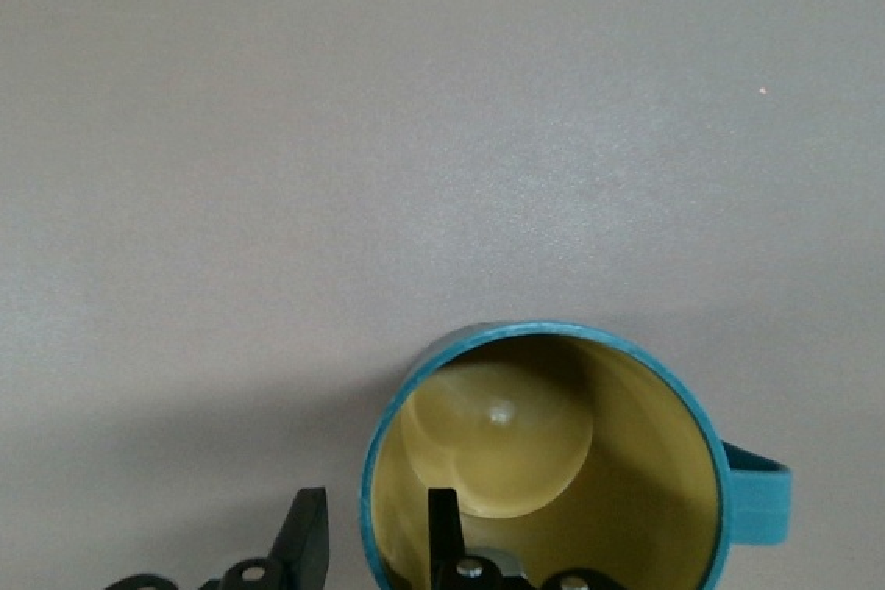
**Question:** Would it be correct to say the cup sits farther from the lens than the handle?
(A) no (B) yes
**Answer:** B

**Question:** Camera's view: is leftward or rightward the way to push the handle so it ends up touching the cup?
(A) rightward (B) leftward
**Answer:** B

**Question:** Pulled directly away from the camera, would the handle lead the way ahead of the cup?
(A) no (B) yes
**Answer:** A

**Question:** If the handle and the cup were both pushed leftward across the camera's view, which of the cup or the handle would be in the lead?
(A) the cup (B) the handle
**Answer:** A

